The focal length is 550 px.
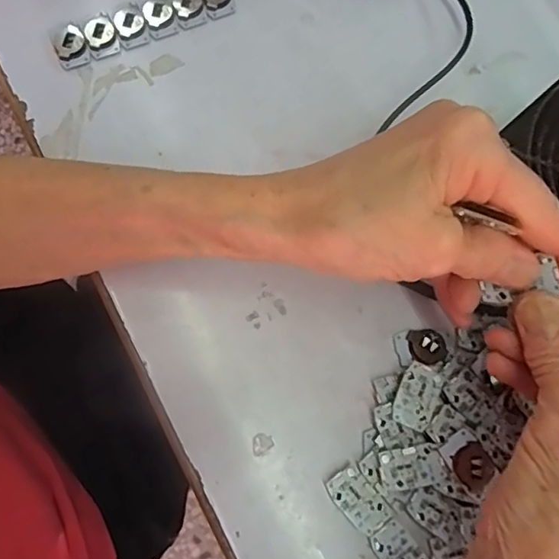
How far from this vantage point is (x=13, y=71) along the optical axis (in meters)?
0.289

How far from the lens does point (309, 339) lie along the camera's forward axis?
0.922ft

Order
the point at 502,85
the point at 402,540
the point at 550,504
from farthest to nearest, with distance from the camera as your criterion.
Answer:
the point at 502,85 > the point at 402,540 > the point at 550,504

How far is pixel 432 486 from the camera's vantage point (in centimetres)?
27.0

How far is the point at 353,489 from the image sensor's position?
26.6 centimetres

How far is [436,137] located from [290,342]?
127 mm

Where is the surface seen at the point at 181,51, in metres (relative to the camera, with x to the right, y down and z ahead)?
(-0.057, -0.131, 0.304)

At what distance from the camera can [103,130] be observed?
0.291 metres

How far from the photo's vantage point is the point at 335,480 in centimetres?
26.6

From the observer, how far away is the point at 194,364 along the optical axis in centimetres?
27.3

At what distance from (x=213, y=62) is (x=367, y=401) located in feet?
0.662

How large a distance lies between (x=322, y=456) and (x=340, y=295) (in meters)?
0.079

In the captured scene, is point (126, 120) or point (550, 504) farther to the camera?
point (126, 120)

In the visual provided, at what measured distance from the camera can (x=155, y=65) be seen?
301mm

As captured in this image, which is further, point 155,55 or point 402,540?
point 155,55

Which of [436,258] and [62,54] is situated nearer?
[436,258]

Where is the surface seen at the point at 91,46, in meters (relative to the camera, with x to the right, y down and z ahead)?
(-0.107, -0.132, 0.293)

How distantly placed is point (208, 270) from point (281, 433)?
8.8 centimetres

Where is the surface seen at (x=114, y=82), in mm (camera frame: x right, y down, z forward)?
(-94, -112, 296)

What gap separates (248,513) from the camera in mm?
262

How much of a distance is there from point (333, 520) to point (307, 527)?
13 mm

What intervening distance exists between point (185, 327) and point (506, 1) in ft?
0.912

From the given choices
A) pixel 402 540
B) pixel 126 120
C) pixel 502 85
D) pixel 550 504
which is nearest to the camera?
pixel 550 504
